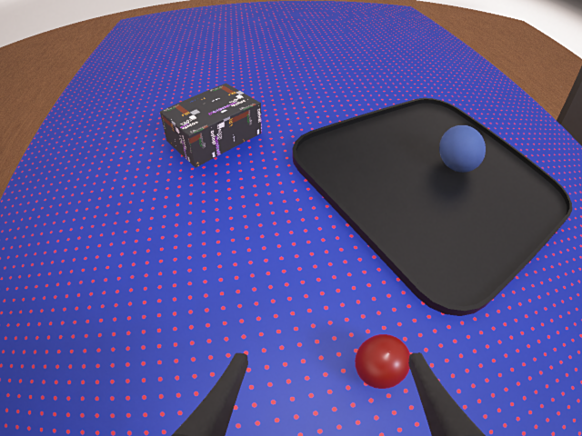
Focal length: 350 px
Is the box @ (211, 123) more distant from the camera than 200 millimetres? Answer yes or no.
yes
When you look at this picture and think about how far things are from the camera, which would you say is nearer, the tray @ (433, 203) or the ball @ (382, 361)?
the ball
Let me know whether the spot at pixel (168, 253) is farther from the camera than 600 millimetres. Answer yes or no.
no
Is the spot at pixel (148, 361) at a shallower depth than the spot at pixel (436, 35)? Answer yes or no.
yes
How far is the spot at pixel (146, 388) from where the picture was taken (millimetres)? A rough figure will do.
232 millimetres
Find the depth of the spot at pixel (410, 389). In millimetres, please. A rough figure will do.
232 millimetres
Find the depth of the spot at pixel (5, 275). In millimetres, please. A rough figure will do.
289 millimetres
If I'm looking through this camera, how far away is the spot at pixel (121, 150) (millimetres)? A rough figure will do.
420 millimetres
